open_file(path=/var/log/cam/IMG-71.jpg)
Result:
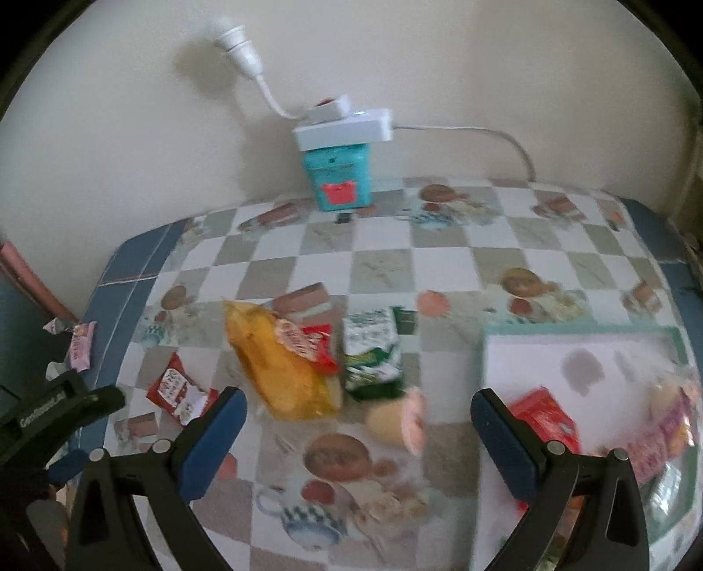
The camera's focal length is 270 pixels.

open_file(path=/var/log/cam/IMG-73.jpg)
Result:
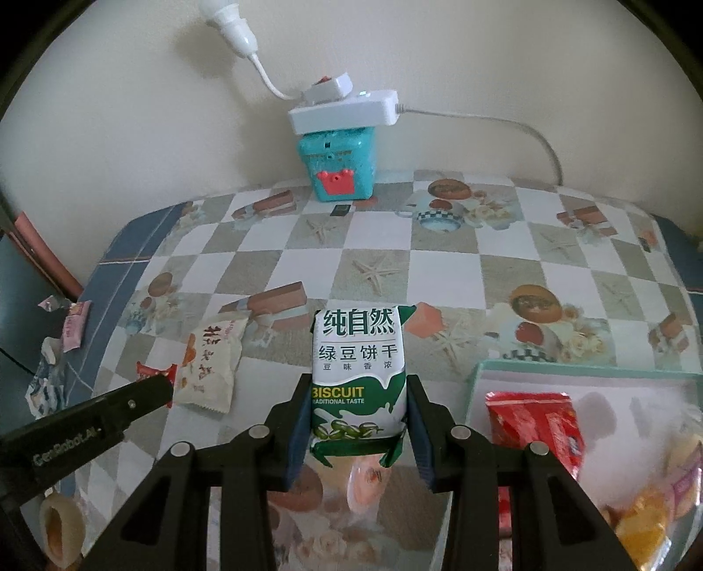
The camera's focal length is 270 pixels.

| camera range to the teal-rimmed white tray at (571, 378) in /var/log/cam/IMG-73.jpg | 15 cm |
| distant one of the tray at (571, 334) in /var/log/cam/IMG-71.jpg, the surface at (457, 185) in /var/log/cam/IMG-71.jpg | the surface at (457, 185) in /var/log/cam/IMG-71.jpg |
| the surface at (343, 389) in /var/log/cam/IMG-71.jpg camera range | 21 cm |
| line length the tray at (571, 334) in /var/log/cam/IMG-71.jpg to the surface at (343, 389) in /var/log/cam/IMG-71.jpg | 21 cm |
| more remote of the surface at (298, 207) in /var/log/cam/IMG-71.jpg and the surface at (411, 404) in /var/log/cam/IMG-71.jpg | the surface at (298, 207) in /var/log/cam/IMG-71.jpg |
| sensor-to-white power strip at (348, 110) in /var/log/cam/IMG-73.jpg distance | 21 cm |
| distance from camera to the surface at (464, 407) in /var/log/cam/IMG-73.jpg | 17 cm |
